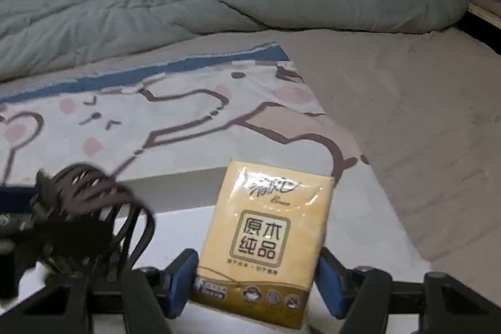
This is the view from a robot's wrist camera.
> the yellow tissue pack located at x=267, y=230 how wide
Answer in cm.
Something like 4.4cm.
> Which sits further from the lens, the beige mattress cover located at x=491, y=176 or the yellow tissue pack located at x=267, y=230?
Looks like the beige mattress cover.
